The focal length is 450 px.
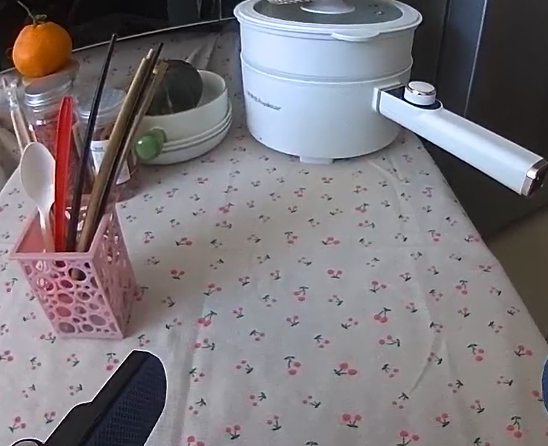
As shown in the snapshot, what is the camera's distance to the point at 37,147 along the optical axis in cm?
31.1

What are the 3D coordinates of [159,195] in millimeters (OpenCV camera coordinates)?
(-135, -32, 523)

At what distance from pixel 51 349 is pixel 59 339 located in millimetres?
12

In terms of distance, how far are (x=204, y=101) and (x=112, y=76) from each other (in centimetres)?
22.5

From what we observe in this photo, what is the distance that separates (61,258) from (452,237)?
373 mm

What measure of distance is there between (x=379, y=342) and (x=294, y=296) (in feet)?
0.284

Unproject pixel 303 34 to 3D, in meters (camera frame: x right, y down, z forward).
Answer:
(0.026, -0.198, 0.450)

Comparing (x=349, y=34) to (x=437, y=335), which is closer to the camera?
(x=437, y=335)

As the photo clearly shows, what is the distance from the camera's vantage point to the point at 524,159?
374mm

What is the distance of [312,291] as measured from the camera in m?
0.405

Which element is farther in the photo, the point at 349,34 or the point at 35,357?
the point at 349,34

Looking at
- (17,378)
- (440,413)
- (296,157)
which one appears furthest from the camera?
(296,157)

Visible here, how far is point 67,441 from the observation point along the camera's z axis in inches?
2.91

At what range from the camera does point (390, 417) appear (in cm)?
29.8

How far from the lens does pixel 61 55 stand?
1.684 ft

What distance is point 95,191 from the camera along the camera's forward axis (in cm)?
32.8

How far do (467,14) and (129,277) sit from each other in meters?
0.537

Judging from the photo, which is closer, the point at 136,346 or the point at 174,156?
the point at 136,346

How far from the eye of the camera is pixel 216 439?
0.293 m

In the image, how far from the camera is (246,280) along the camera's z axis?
417 millimetres

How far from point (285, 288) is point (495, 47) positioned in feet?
1.507

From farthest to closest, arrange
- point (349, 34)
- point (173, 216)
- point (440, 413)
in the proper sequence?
point (173, 216) > point (349, 34) > point (440, 413)

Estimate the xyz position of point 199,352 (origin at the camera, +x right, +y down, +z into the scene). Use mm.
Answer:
(-62, 104, 355)
